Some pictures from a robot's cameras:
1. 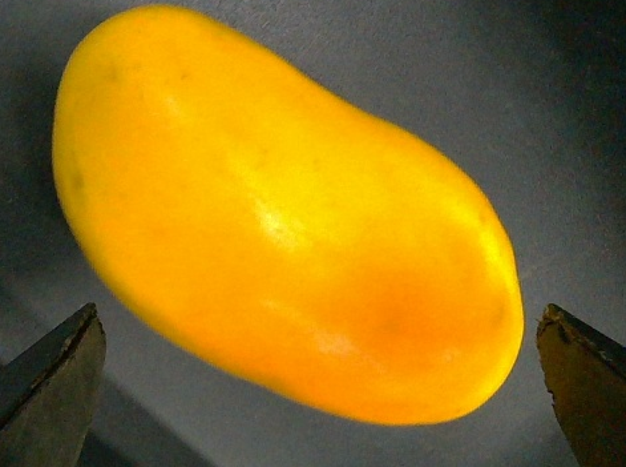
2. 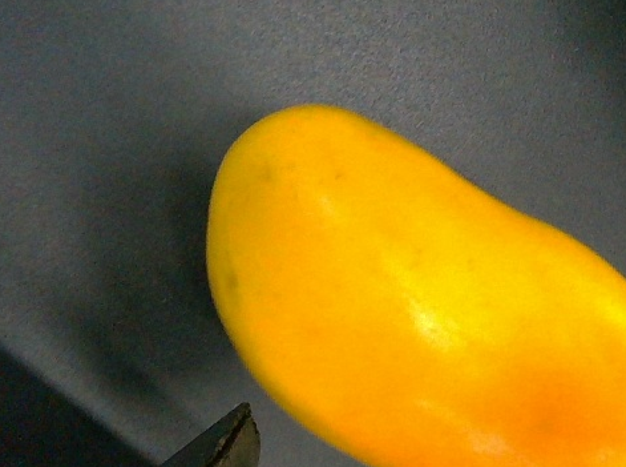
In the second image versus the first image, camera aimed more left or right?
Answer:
left
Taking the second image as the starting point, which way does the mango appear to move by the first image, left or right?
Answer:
left
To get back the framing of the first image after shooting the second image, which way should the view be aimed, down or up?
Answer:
down
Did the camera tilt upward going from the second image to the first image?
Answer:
no
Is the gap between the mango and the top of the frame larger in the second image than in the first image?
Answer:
yes
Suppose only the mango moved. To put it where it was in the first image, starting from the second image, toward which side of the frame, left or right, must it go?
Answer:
left
